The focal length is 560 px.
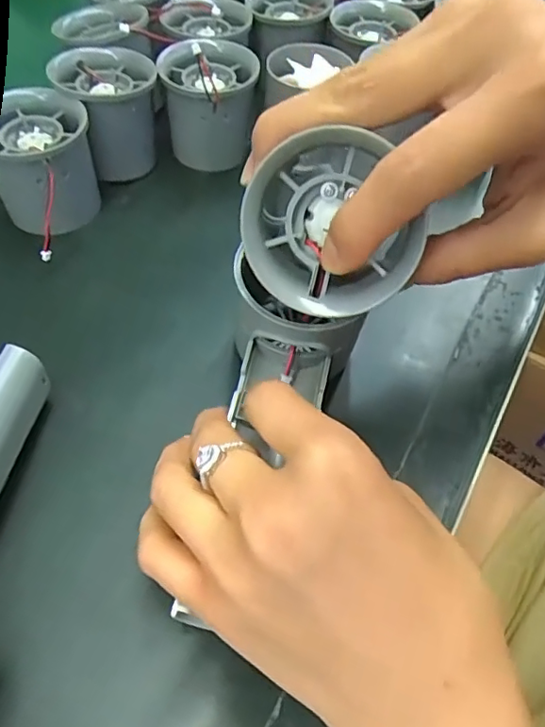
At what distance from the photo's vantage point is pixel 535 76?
0.133 meters

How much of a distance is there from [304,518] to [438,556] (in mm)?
40

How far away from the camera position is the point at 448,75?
0.147 meters

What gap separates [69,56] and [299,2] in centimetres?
15.9

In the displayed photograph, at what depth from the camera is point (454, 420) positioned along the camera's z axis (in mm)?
326

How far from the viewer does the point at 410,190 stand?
0.486 ft

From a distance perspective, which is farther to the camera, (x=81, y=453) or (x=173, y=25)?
(x=173, y=25)

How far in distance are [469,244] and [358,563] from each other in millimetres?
104

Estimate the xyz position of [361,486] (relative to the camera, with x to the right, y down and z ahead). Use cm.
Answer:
(2.2, 3.1, 14.0)

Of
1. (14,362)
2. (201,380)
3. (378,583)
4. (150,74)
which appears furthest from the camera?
(150,74)

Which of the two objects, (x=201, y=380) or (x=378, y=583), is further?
(x=201, y=380)

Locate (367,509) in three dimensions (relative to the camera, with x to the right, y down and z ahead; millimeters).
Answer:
(24, 36, 139)

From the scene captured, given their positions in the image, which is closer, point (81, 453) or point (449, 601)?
point (449, 601)

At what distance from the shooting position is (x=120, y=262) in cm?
28.9

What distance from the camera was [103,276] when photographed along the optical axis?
0.282 m

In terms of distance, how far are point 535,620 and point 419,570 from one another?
0.255 m

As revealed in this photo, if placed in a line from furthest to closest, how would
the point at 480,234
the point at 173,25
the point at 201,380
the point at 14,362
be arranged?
the point at 173,25 > the point at 201,380 > the point at 14,362 > the point at 480,234

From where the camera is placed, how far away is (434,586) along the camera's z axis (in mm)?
142

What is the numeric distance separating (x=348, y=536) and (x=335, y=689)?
42mm

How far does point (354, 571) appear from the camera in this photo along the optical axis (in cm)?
13.8

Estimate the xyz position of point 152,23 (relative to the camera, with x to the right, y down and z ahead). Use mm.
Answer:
(-70, -199, 327)

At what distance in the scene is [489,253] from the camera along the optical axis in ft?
0.579

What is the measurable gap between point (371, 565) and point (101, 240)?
22.7 centimetres
